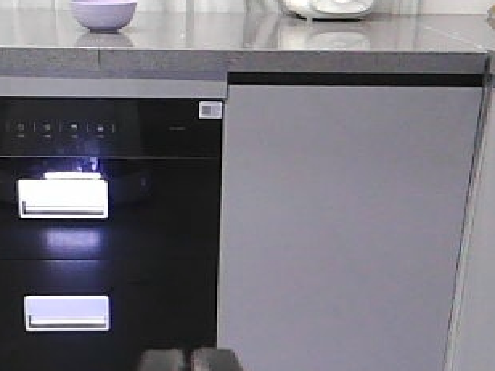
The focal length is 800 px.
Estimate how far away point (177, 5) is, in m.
1.974
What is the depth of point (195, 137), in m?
1.441
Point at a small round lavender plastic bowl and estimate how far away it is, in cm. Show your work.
Location: (100, 13)
Endpoints: (73, 14), (132, 14)
Apparent size = 132 - 73 = 59 px
Actual size: about 11.3 cm
Distance from the camera = focal length * actual size / apparent size = 800 * 11.3 / 59 = 153.2 cm
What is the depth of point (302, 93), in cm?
141.6
